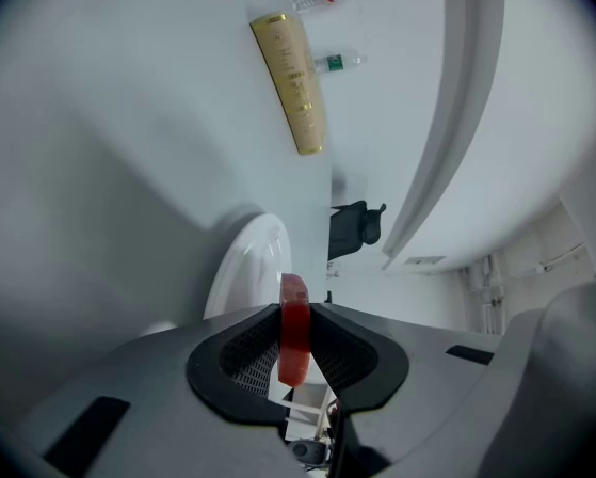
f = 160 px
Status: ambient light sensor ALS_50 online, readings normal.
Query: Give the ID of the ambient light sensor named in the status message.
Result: ALS_50
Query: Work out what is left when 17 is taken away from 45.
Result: Taking 17 away from 45 leaves 28.
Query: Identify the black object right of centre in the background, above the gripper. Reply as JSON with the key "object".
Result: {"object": "office chair"}
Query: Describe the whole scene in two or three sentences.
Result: A gripper with black, mesh-textured fingers holds a red object above a pale surface, next to a white plate. A tan bottle-shaped item with gold trim lies towards the top of the picture, with clear plastic bottles near it. The background is a white room with a black office chair and some pipes along a wall.
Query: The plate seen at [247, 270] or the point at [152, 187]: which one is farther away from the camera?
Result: The plate seen at [247, 270]
